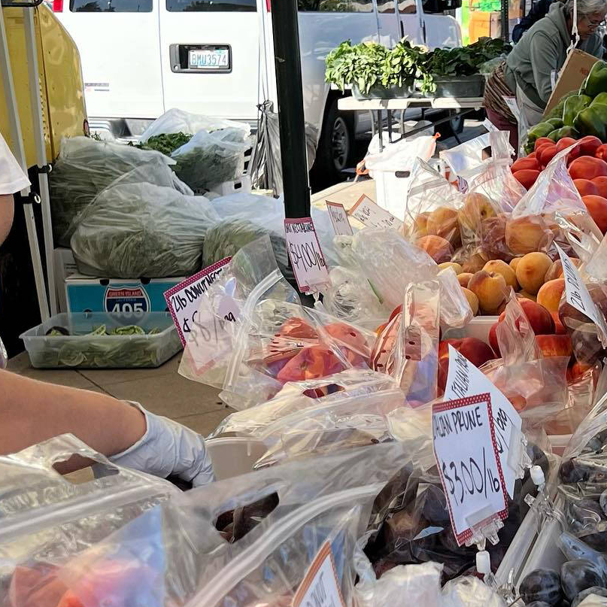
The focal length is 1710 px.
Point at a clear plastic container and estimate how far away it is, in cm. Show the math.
Position in the image: (103, 344)
Edge pixels: (24, 344), (180, 338)
Size in the image = √((180 − 24)² + (344 − 338)²) = 156 px
Physical size ≈ 33.8 cm
Depth = focal length × physical size / size in the image = 1710 × 33.8 / 156 = 370.5 cm
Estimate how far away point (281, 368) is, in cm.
186.5
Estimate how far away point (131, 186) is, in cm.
405.3
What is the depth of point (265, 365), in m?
1.870
